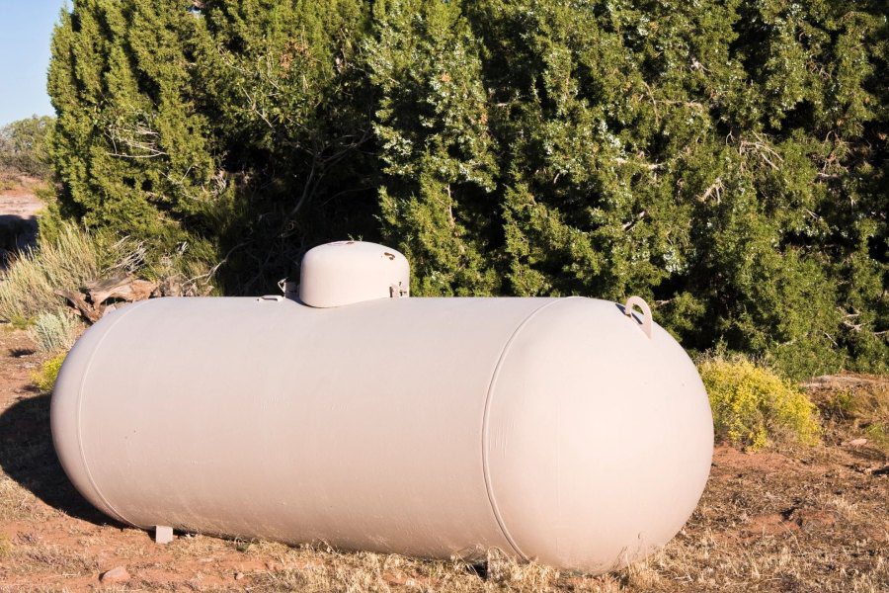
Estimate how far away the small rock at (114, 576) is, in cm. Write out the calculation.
Opposite edges: (99, 577), (130, 575)
Physical size: about 18.1 cm
Size in the image = sqrt((130 - 99)^2 + (577 - 575)^2) = 31 px
Focal length: about 920 px
Depth = focal length * physical size / size in the image = 920 * 18.1 / 31 = 537.2 cm
